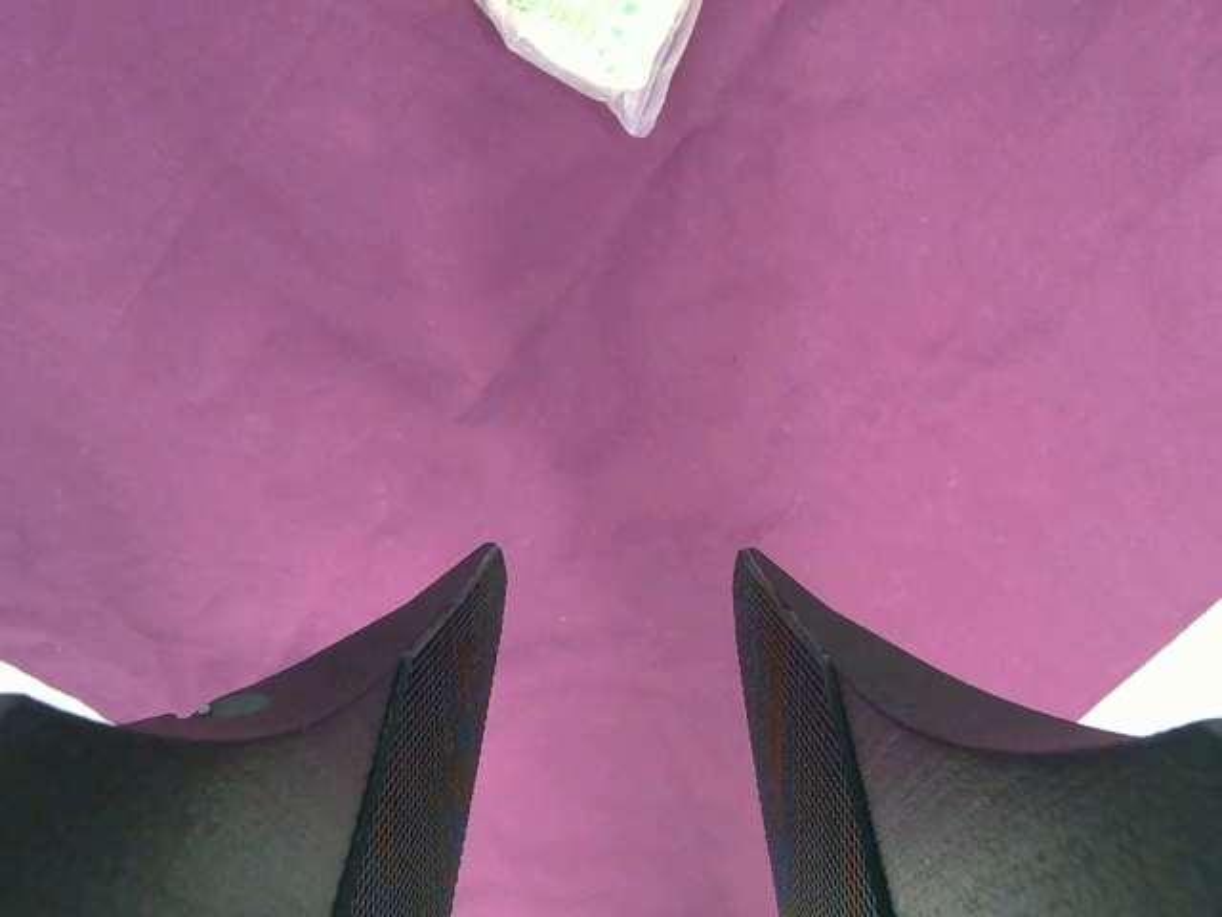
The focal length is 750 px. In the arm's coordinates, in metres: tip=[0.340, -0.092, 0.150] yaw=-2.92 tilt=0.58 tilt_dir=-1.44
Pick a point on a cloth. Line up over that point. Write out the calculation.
Cloth: pixel (611, 344)
Going straight down, the gripper lands at: (601, 417)
Gap right in the image ~ 0.004 m
Gap up in the image ~ 0.027 m
Image right, in the arm's axes = (cos(yaw), sin(yaw)) = (cos(-2.92), sin(-2.92)) = (-0.976, -0.220)
Image up, in the arm's axes = (-sin(yaw), cos(yaw)) = (0.220, -0.976)
Move = gap right * image right + gap up * image up = 0.004 * (-0.976, -0.220) + 0.027 * (0.220, -0.976) = (0.002, -0.027) m
Goal = tip + move = (0.340, -0.092) + (0.002, -0.027) = (0.342, -0.119) m
Length of the move = sqrt(0.002**2 + (-0.027)**2) = 0.027 m
Lined up before moving (within 0.02 m)? 0.027 >= 0.02, so no
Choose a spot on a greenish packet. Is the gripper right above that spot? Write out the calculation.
Greenish packet: pixel (594, 37)
Going straight down, the gripper lands at: (601, 417)
Gap right in the image ~ -0.002 m
Gap up in the image ~ 0.121 m
Image right, in the arm's axes = (cos(yaw), sin(yaw)) = (cos(-2.92), sin(-2.92)) = (-0.976, -0.220)
Image up, in the arm's axes = (-sin(yaw), cos(yaw)) = (0.220, -0.976)
Move = gap right * image right + gap up * image up = -0.002 * (-0.976, -0.220) + 0.121 * (0.220, -0.976) = (0.029, -0.118) m
Goal = tip + move = (0.340, -0.092) + (0.029, -0.118) = (0.369, -0.210) m
Length of the move = sqrt(0.029**2 + (-0.118)**2) = 0.122 m
Lined up (within 0.02 m)? 0.122 >= 0.02, so no
